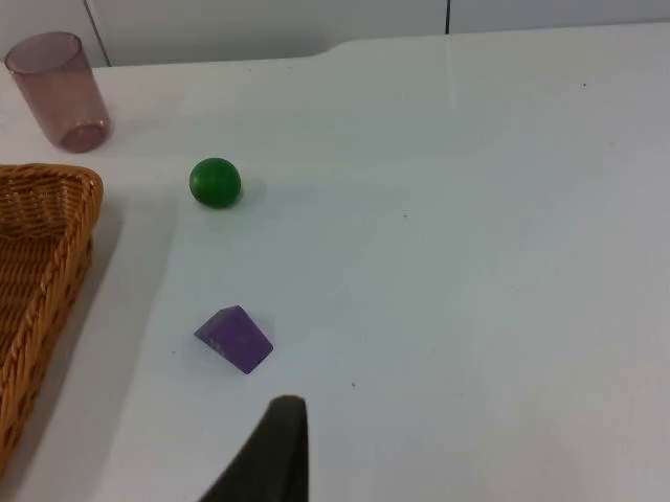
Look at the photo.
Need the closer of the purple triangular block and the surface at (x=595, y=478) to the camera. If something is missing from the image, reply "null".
The surface at (x=595, y=478) sits closer.

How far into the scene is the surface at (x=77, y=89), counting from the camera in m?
0.622 m from the camera.

